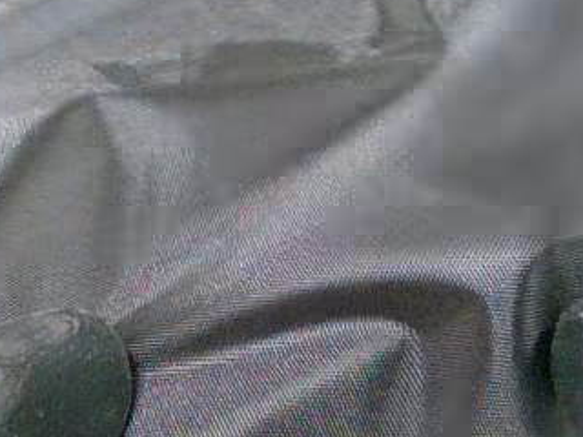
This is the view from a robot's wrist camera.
Which sits further from the lens, the point at (59, 412) or the point at (42, 157)?
=> The point at (42, 157).
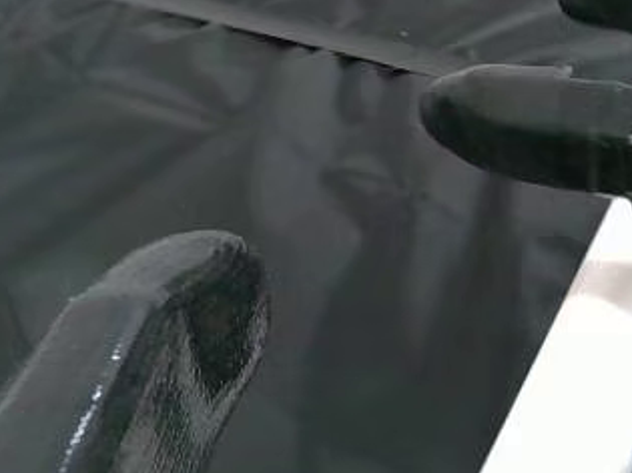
Which sits further from the lens, the point at (336, 225) or the point at (209, 253)?
=> The point at (336, 225).
